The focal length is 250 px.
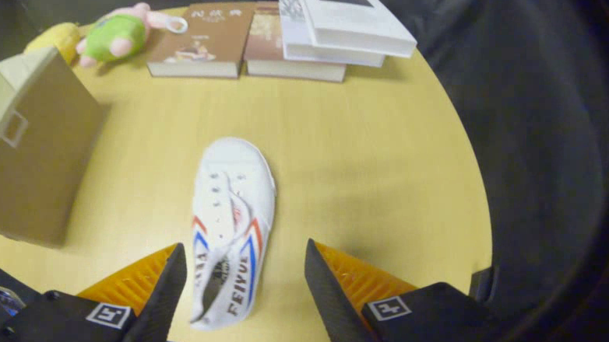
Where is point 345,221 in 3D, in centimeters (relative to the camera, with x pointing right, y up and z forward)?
(5.3, -7.3, 31.2)

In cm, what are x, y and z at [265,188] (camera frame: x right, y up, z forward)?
(-4.2, -2.2, 27.6)

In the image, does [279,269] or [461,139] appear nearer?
[279,269]

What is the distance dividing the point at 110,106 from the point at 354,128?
41.5cm

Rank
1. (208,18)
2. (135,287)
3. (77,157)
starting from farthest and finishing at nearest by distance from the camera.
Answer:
(208,18) > (77,157) > (135,287)

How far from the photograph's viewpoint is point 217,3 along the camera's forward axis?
0.47m

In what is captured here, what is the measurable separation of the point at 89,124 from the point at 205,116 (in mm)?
197

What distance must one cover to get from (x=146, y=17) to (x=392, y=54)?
0.48 m

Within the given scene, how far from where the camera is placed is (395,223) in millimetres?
321

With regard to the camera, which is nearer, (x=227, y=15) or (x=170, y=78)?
(x=170, y=78)

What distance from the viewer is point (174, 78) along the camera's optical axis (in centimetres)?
38.1

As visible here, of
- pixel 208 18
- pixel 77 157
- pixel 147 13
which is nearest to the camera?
pixel 77 157

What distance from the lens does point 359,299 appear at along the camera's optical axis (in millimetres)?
94

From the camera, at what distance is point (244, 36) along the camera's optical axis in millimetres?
399

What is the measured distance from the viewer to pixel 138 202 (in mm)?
282

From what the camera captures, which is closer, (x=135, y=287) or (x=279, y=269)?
(x=135, y=287)

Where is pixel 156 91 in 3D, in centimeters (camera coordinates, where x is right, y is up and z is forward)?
(-25.0, 15.7, 36.4)

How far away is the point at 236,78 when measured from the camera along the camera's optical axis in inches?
15.52

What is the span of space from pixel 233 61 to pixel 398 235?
38.4 cm

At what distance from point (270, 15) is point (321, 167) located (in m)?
0.40

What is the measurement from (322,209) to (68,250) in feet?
1.19

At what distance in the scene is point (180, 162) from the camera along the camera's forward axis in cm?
31.7

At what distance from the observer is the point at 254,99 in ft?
1.25
